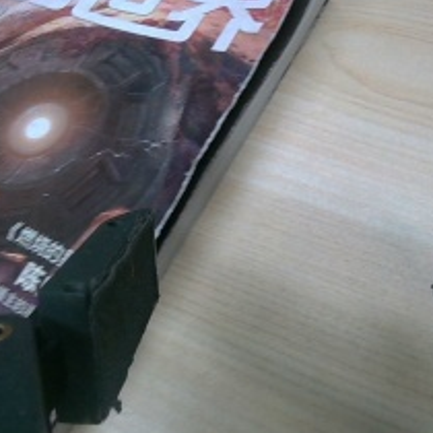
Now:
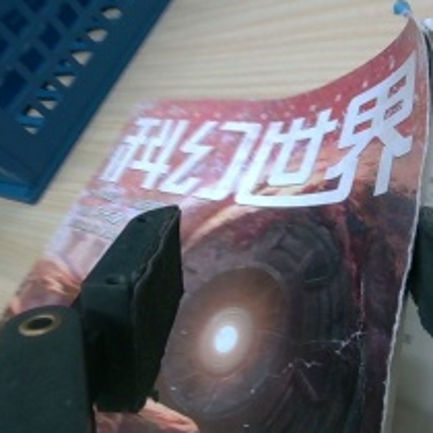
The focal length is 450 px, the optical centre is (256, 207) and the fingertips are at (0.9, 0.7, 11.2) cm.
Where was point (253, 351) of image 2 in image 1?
[64, 140]
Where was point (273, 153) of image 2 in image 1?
out of view
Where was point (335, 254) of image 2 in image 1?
[161, 80]
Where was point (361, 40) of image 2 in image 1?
out of view
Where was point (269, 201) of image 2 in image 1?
[106, 21]
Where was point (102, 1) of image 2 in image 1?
out of view
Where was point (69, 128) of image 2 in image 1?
out of view
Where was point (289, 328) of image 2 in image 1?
[104, 127]
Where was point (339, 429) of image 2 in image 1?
[134, 200]
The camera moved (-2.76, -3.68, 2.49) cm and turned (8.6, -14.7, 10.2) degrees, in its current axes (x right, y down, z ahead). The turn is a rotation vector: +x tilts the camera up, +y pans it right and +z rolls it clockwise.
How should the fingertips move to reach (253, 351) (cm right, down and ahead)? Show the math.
Match in image 1: (64, 140)
Lens distortion: small
Corrected for the turn = (64, 140) rotated by (-8.6, 14.7, -10.2) degrees = (188, 233)
Disparity in y = 233 - 351 = -118 px
Pixels from centre = 233 - 207 = 26 px
Depth = (focal length * move down - pixels from centre * move ahead) / disparity = (450 * (-3.68) - 26 * 2.49) / (-118) = (-1656 - 64.74) / (-118) = -1720.74 / (-118) = 14.6 cm
Right of the camera = (x - centre x) * depth / focal length = (253 - 256) * 14.6 / 450 = -0.1 cm
Down from the camera = (y - centre y) * depth / focal length = (351 - 207) * 14.6 / 450 = 4.7 cm
Offset = (right, down, depth) - fingertips = (-0.1, 4.7, 14.6) - (0.9, 0.7, 11.2) = (-1.0, 4.0, 3.4) cm
Between the fingers? no
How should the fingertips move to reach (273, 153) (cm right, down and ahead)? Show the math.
Match in image 1: out of view, so can't triangulate
Estimated depth: about 19.1 cm
Right of the camera = (x - centre x) * depth / focal length = (273 - 256) * 19.1 / 450 = 0.7 cm
Down from the camera = (y - centre y) * depth / focal length = (153 - 207) * 19.1 / 450 = -2.3 cm
Offset = (right, down, depth) - fingertips = (0.7, -2.3, 19.1) - (0.9, 0.7, 11.2) = (-0.2, -3.0, 7.9) cm
Between the fingers? no
